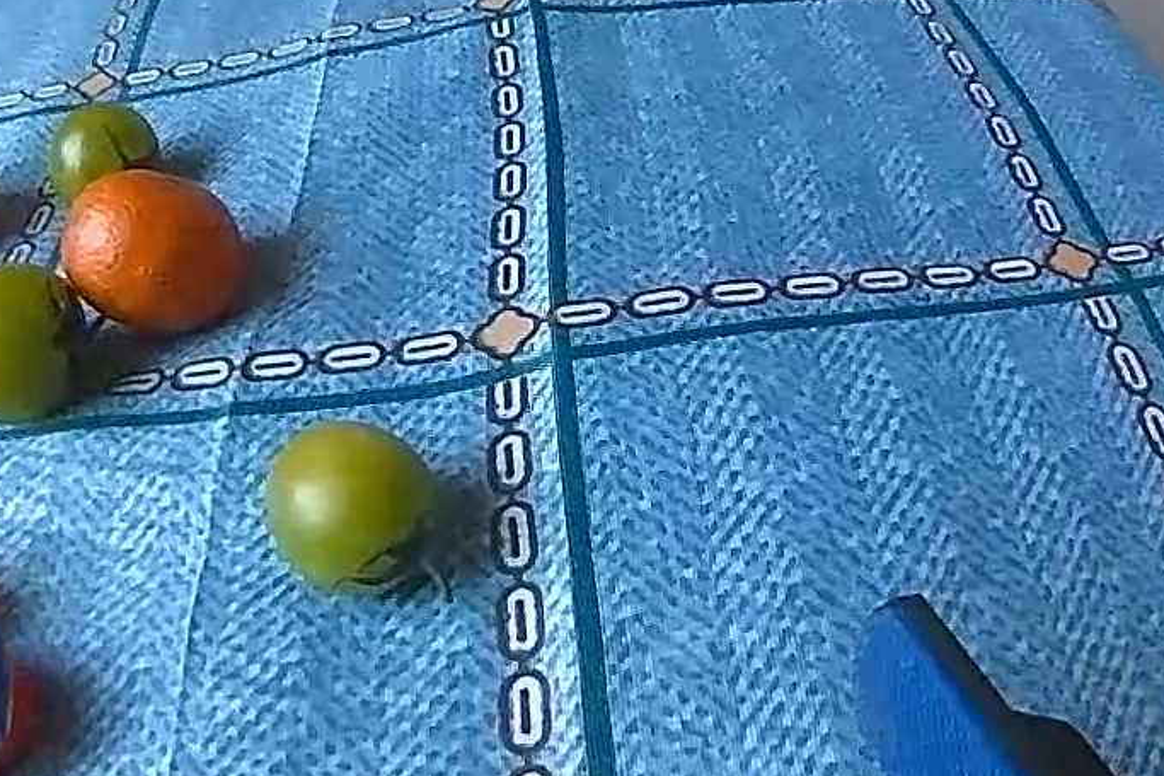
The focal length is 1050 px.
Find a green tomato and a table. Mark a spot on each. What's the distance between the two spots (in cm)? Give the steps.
Green tomato: at (346, 505), depth ≈ 16.0 cm
Table: at (781, 212), depth ≈ 22.1 cm
Difference in the image plane ≈ 10.4 cm
Depth difference = 22.1 − 16.0 = 6.1 cm
Distance = √(difference in the image plane² + depth difference²) = √(10.4² + 6.1²) = 12.1 cm
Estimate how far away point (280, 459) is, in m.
0.169
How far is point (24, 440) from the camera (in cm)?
20.8
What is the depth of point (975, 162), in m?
0.225
